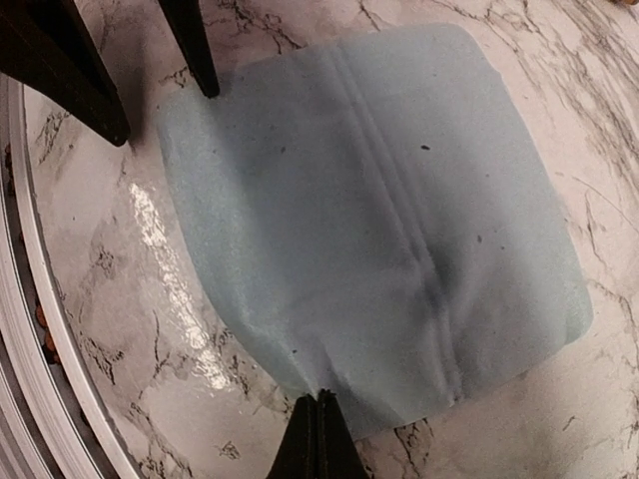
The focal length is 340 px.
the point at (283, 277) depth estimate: 4.1 in.
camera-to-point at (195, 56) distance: 3.5 in.
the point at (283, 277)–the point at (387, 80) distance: 3.1 in.
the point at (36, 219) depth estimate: 4.2 in.
